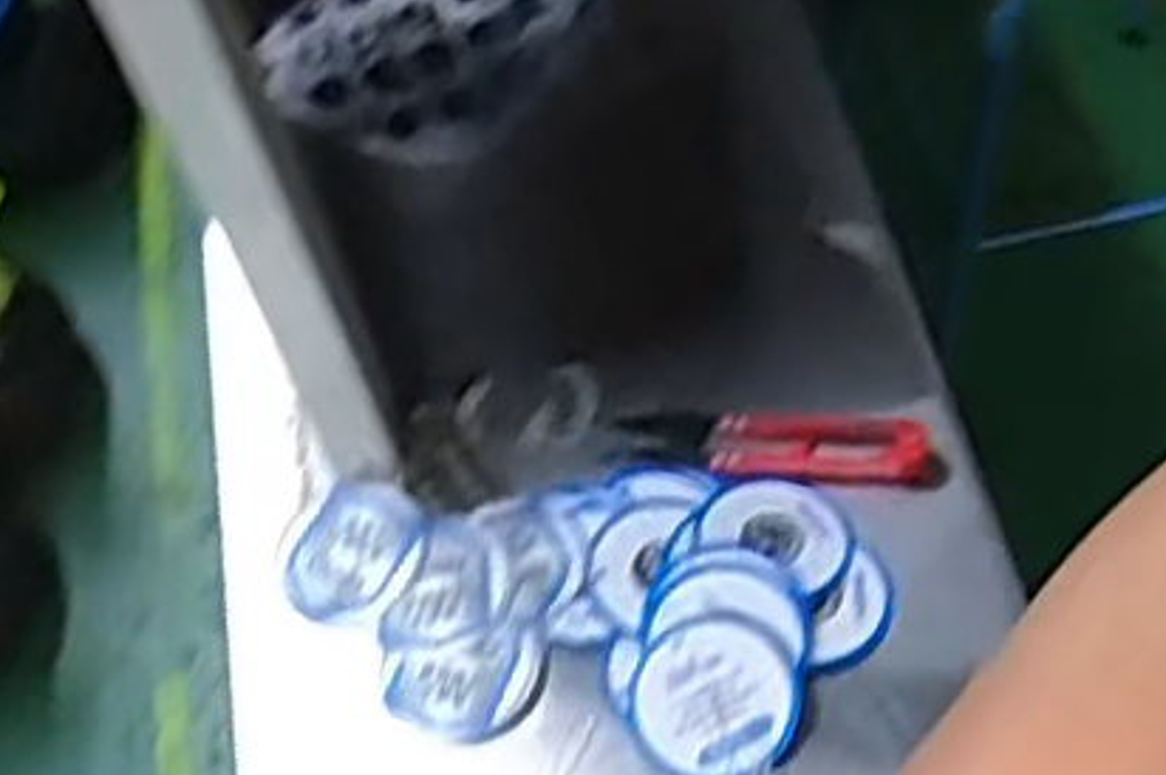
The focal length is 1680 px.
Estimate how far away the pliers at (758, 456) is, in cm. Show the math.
Edge pixels: (612, 445), (940, 453)
Physical size parallel to the image plane ≈ 10.7 cm
Apparent size = sqrt((940 - 612)^2 + (453 - 445)^2) = 328 px
Distance = focal length * physical size / apparent size = 1680 * 10.7 / 328 = 54.8 cm
